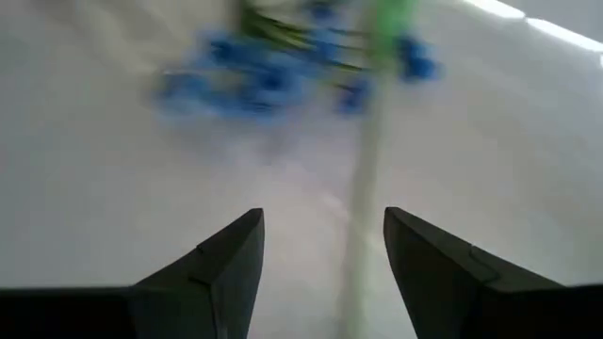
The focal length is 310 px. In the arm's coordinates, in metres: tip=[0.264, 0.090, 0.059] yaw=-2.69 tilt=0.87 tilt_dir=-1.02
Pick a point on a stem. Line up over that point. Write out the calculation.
Stem: pixel (363, 234)
Going straight down, the gripper lands at: (334, 263)
Error right in the image ≈ 0.018 m
Error up in the image ≈ 0.017 m
Image right, in the arm's axes = (cos(yaw), sin(yaw)) = (cos(-2.69), sin(-2.69)) = (-0.900, -0.436)
Image up, in the arm's axes = (-sin(yaw), cos(yaw)) = (0.436, -0.900)
Move = error right × image right + error up × image up = 0.018 × (-0.900, -0.436) + 0.017 × (0.436, -0.900) = (-0.009, -0.023) m
New position = tip + move = (0.264, 0.090) + (-0.009, -0.023) = (0.255, 0.067) m
Distance to move = √((-0.009)² + (-0.023)²) = 0.025 m
Lined up before moving (within 0.02 m)? 0.025 ≥ 0.02, so no
